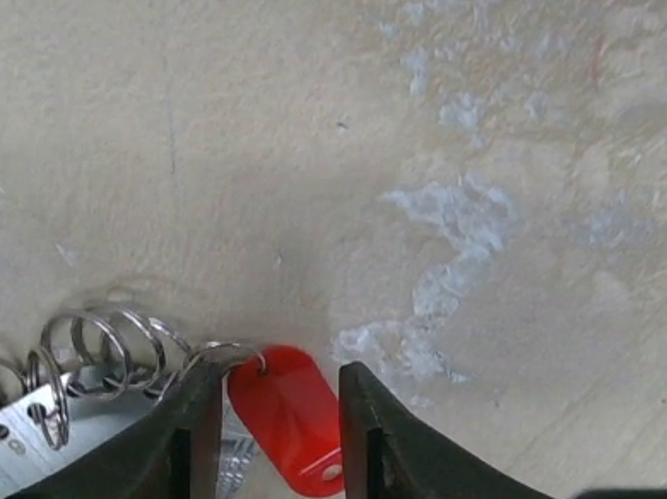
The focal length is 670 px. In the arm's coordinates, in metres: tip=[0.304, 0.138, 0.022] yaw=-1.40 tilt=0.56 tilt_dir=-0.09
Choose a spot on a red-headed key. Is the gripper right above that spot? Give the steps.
Red-headed key: at (291, 421)
Where the gripper would land: (276, 367)
Gap right in the picture ≈ 0.001 m
Gap up in the picture ≈ -0.009 m
Picture right, in the arm's axes = (cos(yaw), sin(yaw)) = (cos(-1.40), sin(-1.40)) = (0.170, -0.985)
Picture up, in the arm's axes = (-sin(yaw), cos(yaw)) = (0.985, 0.170)
Move = gap right * picture right + gap up * picture up = 0.001 * (0.170, -0.985) + (-0.009) * (0.985, 0.170) = (-0.009, -0.003) m
New position = tip + move = (0.304, 0.138) + (-0.009, -0.003) = (0.295, 0.135) m
Length of the move = sqrt((-0.009)^2 + (-0.003)^2) = 0.009 m
Lined up (within 0.02 m)? 0.009 < 0.02, so yes
